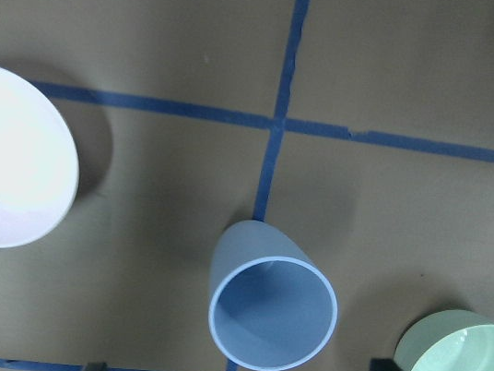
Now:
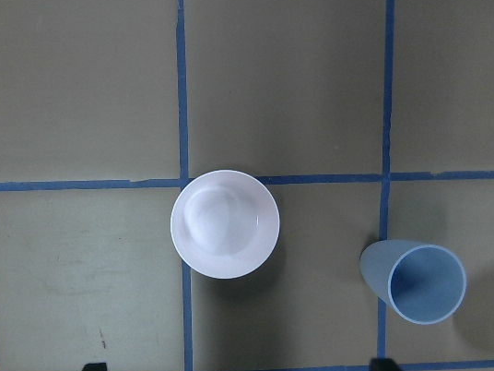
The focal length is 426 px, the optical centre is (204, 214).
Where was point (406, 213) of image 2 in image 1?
[300, 185]
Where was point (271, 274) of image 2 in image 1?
[88, 244]
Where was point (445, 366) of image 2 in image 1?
out of view
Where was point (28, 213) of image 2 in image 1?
out of view
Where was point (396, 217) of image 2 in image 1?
[284, 189]
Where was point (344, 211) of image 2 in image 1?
[207, 169]
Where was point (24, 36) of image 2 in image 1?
out of view
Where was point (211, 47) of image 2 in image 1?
out of view
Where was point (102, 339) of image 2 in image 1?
out of view
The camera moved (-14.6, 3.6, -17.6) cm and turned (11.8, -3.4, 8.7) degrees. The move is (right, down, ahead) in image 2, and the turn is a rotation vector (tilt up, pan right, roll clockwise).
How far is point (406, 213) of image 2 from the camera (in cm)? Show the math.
Match in image 1: (300, 185)
Lens distortion: small
Without the rotation = (300, 185) rotated by (-11.8, 3.4, -8.7) degrees = (328, 257)
Parallax in x = 328 - 406 = -78 px
Pixels from centre = 328 - 204 = 124 px
Depth = (focal length * move right - pixels from centre * move ahead) / parallax = (426 * (-14.6) - 124 * (-17.6)) / (-78) = (-6219.6 - (-2182.4)) / (-78) = -4037.2 / (-78) = 51.8 cm
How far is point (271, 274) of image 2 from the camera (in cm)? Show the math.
Match in image 1: (88, 244)
Lens distortion: small
Without the rotation = (88, 244) rotated by (-11.8, 3.4, -8.7) degrees = (123, 349)
Parallax in x = 123 - 271 = -148 px
Pixels from centre = 123 - 204 = -81 px
Depth = (focal length * move right - pixels from centre * move ahead) / parallax = (426 * (-14.6) - (-81) * (-17.6)) / (-148) = (-6219.6 - 1425.6) / (-148) = -7645.2 / (-148) = 51.7 cm
